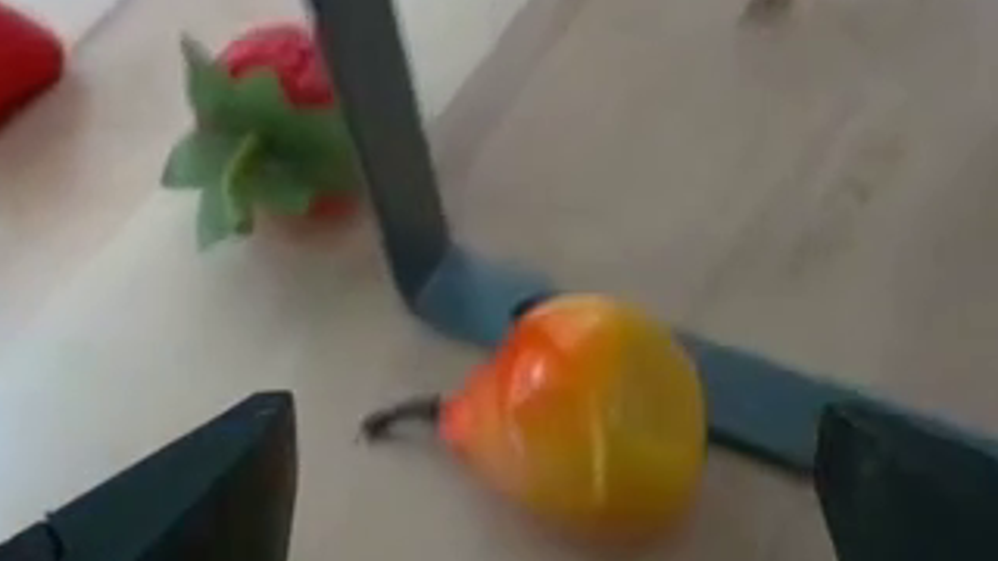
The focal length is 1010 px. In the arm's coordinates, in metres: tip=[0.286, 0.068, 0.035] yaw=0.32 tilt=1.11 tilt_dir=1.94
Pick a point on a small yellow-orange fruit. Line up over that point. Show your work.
Small yellow-orange fruit: pixel (575, 416)
Going straight down, the gripper lands at: (567, 534)
Error right in the picture ≈ 0.003 m
Error up in the picture ≈ 0.011 m
Picture right, in the arm's axes = (cos(yaw), sin(yaw)) = (cos(0.32), sin(0.32)) = (0.949, 0.315)
Picture up, in the arm's axes = (-sin(yaw), cos(yaw)) = (-0.315, 0.949)
Move = error right × picture right + error up × picture up = 0.003 × (0.949, 0.315) + 0.011 × (-0.315, 0.949) = (-0.001, 0.011) m
Target = tip + move = (0.286, 0.068) + (-0.001, 0.011) = (0.285, 0.079) m
Distance to move = √((-0.001)² + 0.011²) = 0.011 m
Lined up to begin with (within 0.02 m)? 0.011 < 0.02, so yes
